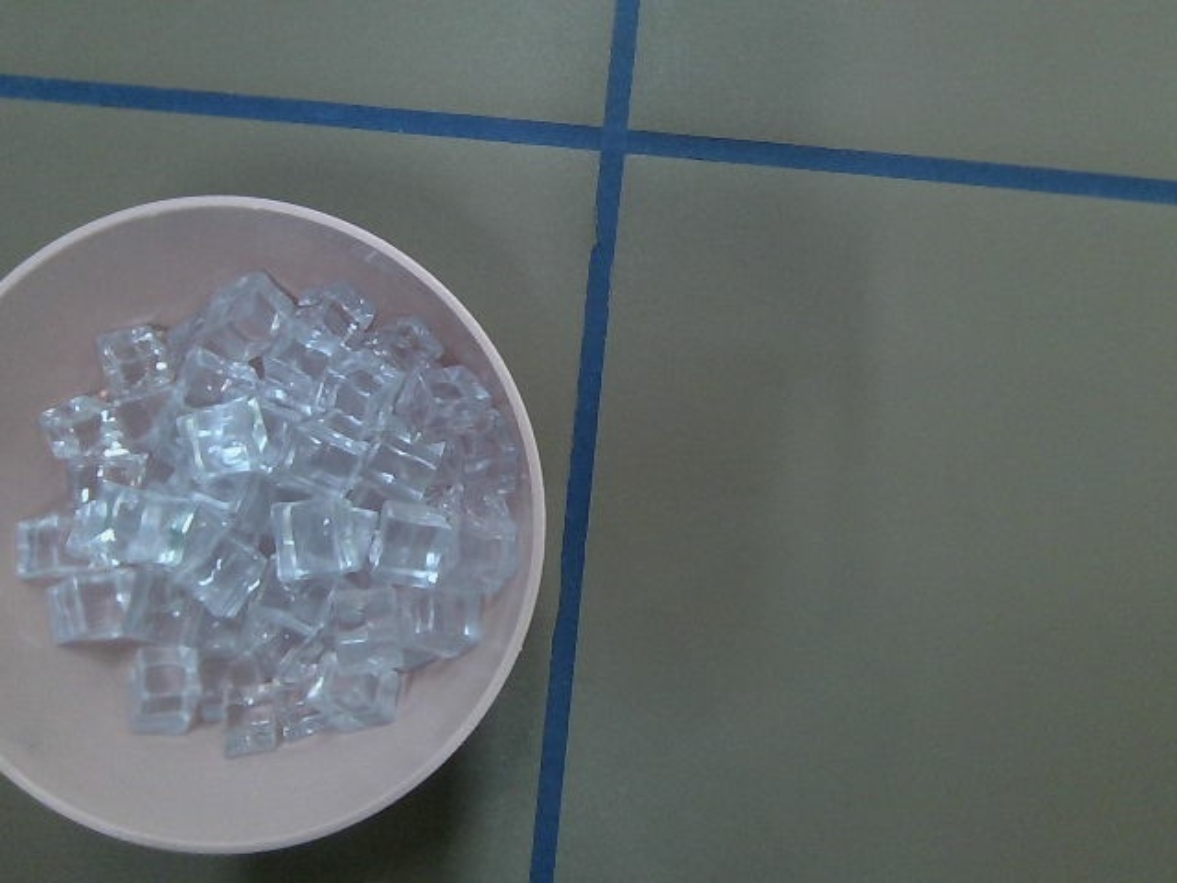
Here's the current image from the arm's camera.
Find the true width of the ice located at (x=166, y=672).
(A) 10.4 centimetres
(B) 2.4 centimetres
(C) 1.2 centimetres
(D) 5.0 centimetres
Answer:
(B)
